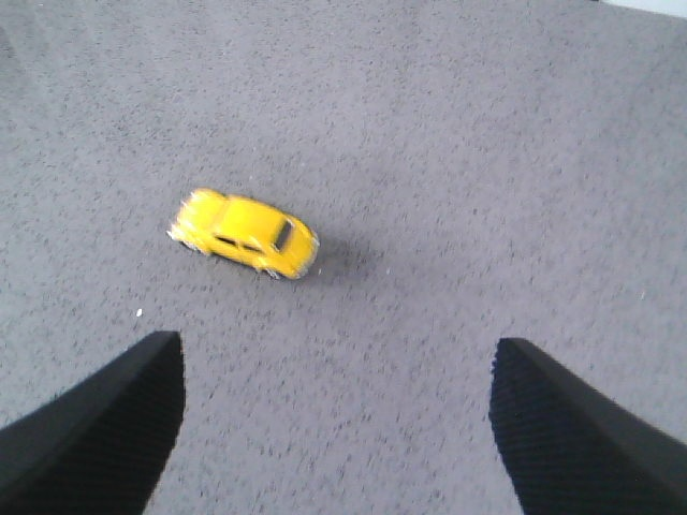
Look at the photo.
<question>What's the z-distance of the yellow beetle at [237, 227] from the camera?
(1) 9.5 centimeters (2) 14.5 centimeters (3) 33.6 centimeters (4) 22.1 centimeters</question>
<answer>3</answer>
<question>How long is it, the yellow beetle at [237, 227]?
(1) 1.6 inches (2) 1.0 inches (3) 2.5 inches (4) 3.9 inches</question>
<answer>4</answer>
